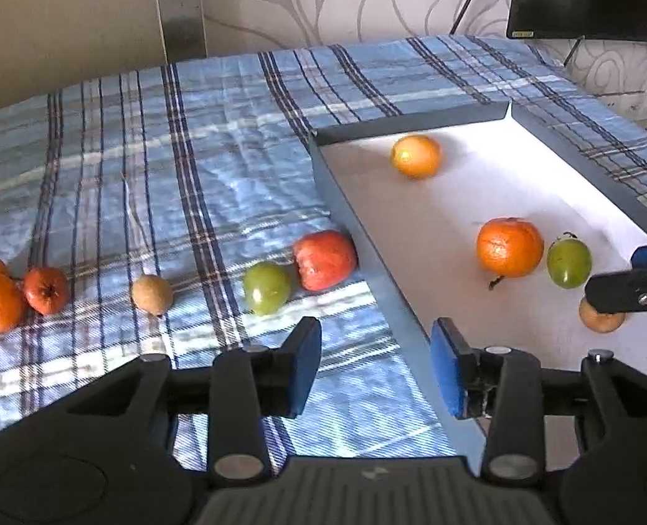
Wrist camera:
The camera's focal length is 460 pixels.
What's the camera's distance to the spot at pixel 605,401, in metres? 0.071 metres
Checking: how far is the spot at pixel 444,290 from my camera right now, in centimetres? 25.7 centimetres
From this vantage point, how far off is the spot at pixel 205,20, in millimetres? 560 millimetres
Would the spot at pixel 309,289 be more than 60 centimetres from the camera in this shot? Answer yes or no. no
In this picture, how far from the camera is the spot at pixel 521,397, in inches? 3.2 inches
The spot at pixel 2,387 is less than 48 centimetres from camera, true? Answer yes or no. yes
